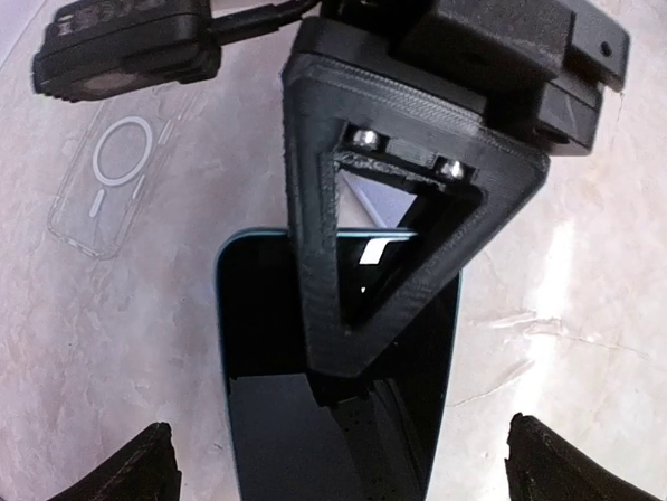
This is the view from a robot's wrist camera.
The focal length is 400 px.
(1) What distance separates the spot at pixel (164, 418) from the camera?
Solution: I'd estimate 209 millimetres.
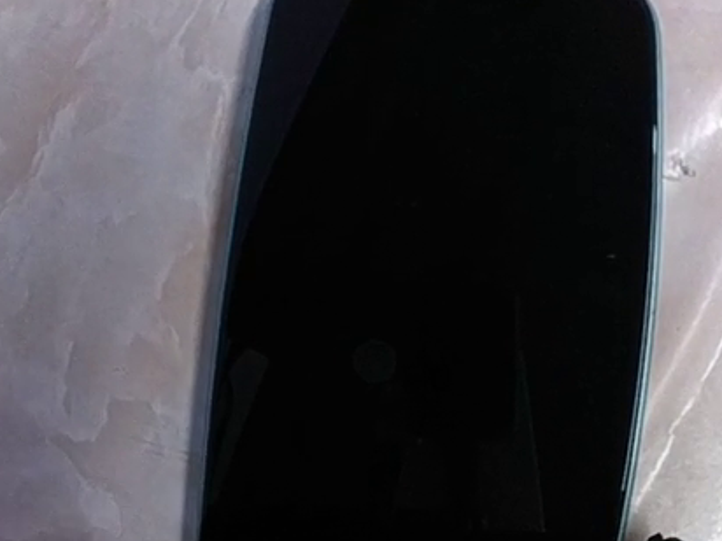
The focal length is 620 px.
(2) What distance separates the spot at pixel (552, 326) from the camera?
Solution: I'd estimate 95 millimetres.
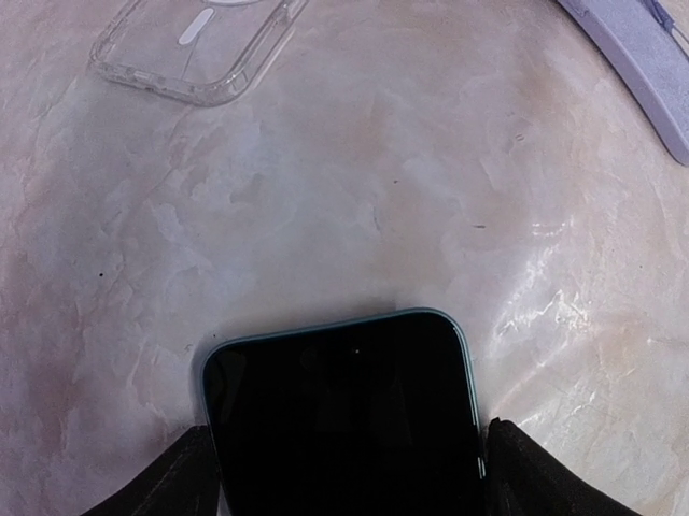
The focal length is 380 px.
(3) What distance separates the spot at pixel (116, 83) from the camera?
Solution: I'd estimate 119 millimetres.
